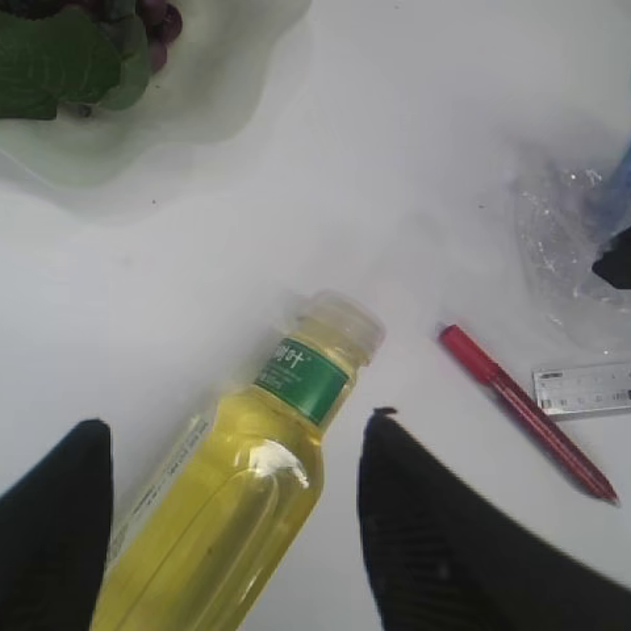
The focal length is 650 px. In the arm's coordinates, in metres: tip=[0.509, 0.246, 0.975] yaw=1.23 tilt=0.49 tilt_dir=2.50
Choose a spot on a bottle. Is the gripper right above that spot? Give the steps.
Bottle: pixel (208, 531)
Where the gripper would land: (165, 397)
Gap right in the image ≈ 0.016 m
Gap up in the image ≈ -0.054 m
Image right, in the arm's axes = (cos(yaw), sin(yaw)) = (cos(1.23), sin(1.23)) = (0.334, 0.942)
Image up, in the arm's axes = (-sin(yaw), cos(yaw)) = (-0.942, 0.334)
Move = gap right · image right + gap up · image up = 0.016 · (0.334, 0.942) + (-0.054) · (-0.942, 0.334) = (0.056, -0.003) m
Target = tip + move = (0.509, 0.246) + (0.056, -0.003) = (0.565, 0.243) m
Length of the move = √(0.056² + (-0.003)²) = 0.056 m
Lined up (within 0.02 m)? 0.056 ≥ 0.02, so no
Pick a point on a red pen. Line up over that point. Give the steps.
Red pen: pixel (454, 338)
Where the gripper would land: (165, 397)
Gap right in the image ≈ 0.153 m
Gap up in the image ≈ 0.031 m
Image right, in the arm's axes = (cos(yaw), sin(yaw)) = (cos(1.23), sin(1.23)) = (0.334, 0.942)
Image up, in the arm's axes = (-sin(yaw), cos(yaw)) = (-0.942, 0.334)
Move = gap right · image right + gap up · image up = 0.153 · (0.334, 0.942) + 0.031 · (-0.942, 0.334) = (0.022, 0.154) m
Target = tip + move = (0.509, 0.246) + (0.022, 0.154) = (0.531, 0.400) m
Length of the move = √(0.022² + 0.154²) = 0.156 m
Lined up before moving (within 0.02 m)? 0.156 ≥ 0.02, so no
